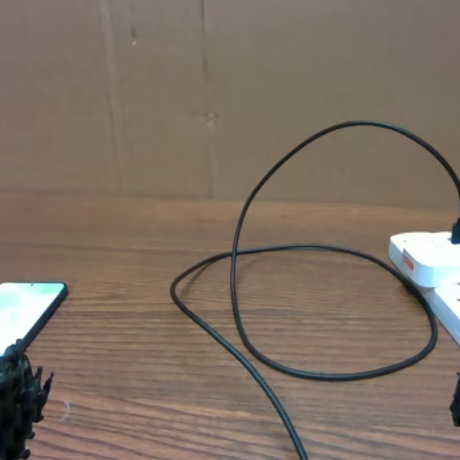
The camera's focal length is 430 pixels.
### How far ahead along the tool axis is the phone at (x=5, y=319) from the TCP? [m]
0.242

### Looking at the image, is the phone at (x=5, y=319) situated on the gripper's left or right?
left

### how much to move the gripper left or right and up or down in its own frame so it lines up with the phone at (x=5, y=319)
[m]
0.233 left and 0.174 down

